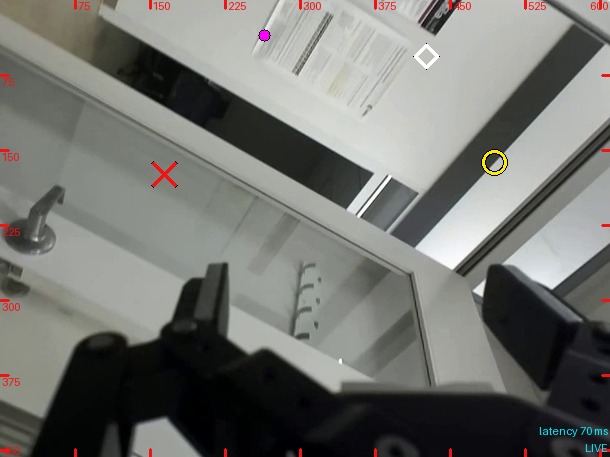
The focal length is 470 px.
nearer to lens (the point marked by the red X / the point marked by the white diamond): point marked by the red X
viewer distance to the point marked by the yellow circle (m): 3.39
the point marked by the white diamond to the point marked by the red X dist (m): 2.19
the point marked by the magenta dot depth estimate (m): 3.09
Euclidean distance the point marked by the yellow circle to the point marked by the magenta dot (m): 1.82
